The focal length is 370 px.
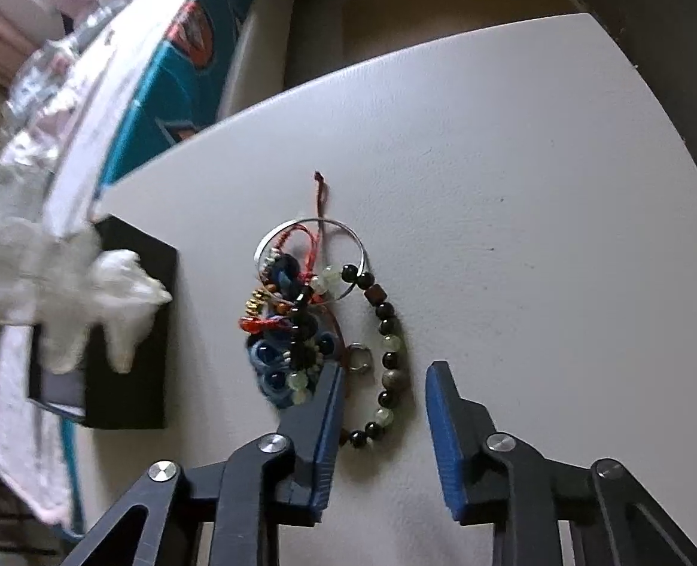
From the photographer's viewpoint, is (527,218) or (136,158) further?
(136,158)

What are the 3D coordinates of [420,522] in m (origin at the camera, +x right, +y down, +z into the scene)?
(0.027, 0.097, 0.124)

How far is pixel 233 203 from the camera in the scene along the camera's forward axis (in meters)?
0.214

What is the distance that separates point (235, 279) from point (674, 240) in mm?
217

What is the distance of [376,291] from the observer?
15.3 cm

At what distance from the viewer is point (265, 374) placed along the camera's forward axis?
0.488ft

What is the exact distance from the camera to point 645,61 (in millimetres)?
474

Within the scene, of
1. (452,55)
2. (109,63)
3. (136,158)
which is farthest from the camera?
(109,63)

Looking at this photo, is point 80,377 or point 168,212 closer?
point 80,377

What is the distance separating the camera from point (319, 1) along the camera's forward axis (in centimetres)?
102.6

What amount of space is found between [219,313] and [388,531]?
0.139 meters

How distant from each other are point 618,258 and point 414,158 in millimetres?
106

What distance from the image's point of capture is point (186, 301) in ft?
0.685

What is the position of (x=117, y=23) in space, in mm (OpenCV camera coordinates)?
(-633, -676, 647)

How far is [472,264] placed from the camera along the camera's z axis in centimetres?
14.6

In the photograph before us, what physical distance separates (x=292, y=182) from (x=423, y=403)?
0.135 meters

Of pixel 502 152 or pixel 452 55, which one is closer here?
pixel 502 152

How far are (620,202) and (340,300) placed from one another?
133 millimetres

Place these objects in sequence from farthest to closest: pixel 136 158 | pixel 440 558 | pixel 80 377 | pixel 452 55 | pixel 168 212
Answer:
pixel 136 158, pixel 168 212, pixel 452 55, pixel 80 377, pixel 440 558

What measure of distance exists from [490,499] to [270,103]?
25.4cm

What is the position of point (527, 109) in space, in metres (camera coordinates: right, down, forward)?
(0.088, -0.087, 0.153)

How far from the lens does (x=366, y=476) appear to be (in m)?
0.139

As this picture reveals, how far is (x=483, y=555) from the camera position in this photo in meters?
0.110
